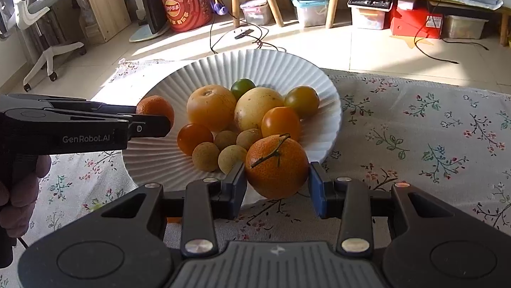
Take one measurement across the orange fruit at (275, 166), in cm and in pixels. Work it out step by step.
Physical size ≈ 3.1 cm
Opposite edges: (266, 137), (286, 196)
Size in pixels = √((286 - 266)² + (196 - 137)²) = 62 px
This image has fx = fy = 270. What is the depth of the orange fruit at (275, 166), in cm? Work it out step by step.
Depth = focal length × physical size / size in pixels = 270 × 3.1 / 62 = 13.5 cm
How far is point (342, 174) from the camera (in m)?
0.211
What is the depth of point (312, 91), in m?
0.226
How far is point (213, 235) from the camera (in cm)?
6.1
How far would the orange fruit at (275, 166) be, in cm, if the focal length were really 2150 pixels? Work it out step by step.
Depth = focal length × physical size / size in pixels = 2150 × 3.1 / 62 = 107.5 cm
